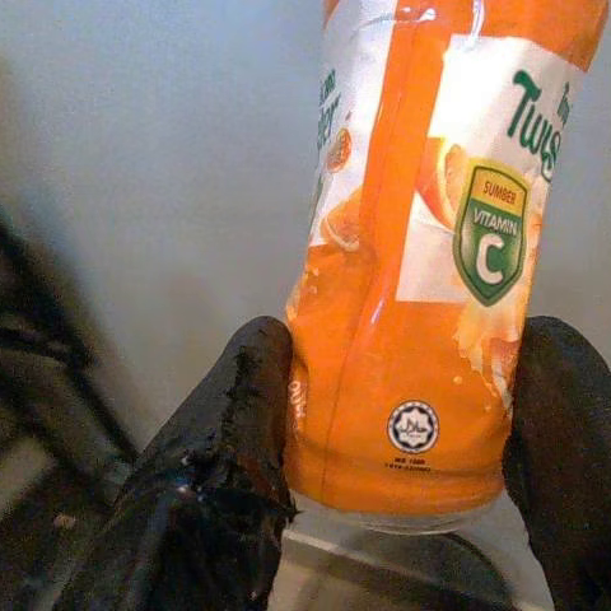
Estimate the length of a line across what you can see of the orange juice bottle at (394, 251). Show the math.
True span ≈ 3.7 cm
Edge pixels: (309, 241), (532, 269)
Apparent span = sqrt((532 - 309)^2 + (269 - 241)^2) = 225 px
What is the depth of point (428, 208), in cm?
7.9
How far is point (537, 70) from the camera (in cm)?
8.0
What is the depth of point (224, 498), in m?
0.06
